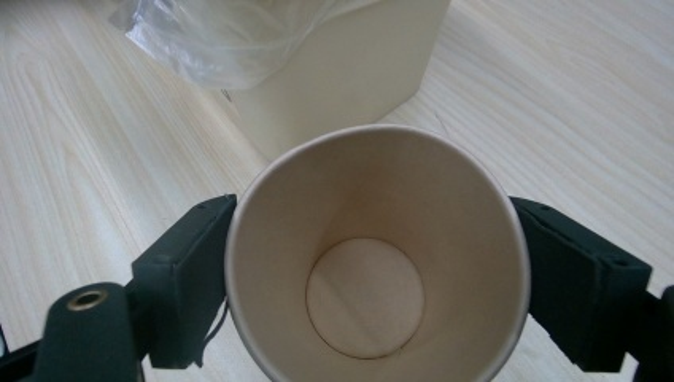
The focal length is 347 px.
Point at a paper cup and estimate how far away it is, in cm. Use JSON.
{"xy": [374, 256], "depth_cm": 14.9}
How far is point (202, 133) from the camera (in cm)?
25.0
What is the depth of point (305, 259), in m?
0.132
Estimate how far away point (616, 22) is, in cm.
30.0
